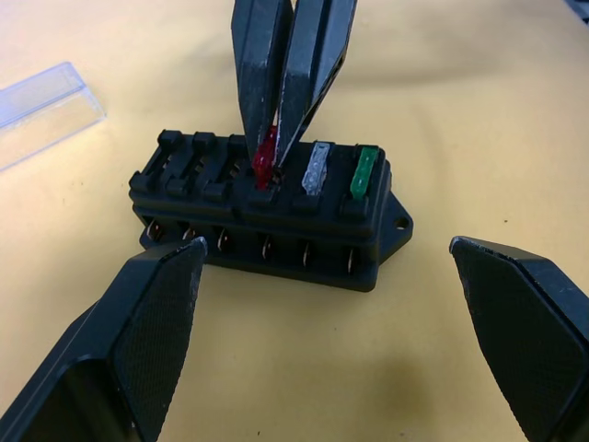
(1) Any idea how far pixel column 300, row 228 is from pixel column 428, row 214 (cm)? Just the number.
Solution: 5.9
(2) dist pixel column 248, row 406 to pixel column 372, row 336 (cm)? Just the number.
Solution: 4.5
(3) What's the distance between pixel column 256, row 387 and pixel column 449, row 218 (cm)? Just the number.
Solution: 9.6
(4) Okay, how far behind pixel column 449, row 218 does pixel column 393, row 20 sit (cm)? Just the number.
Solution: 8.8
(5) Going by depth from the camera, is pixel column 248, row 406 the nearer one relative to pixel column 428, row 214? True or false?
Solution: True
